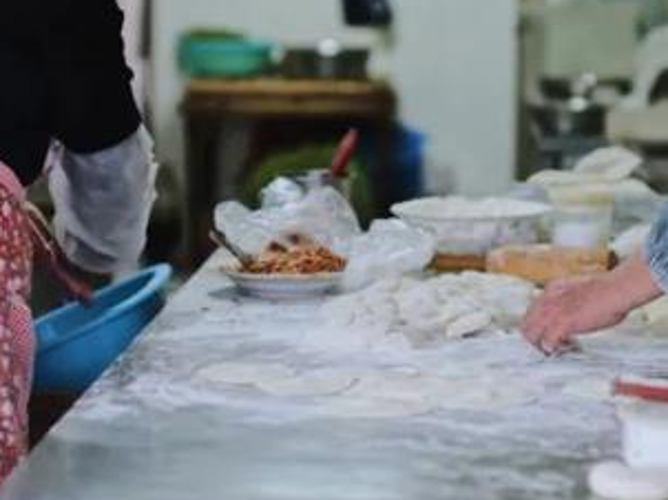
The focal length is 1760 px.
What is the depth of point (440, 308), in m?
2.805
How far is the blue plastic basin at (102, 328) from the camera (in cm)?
316.8
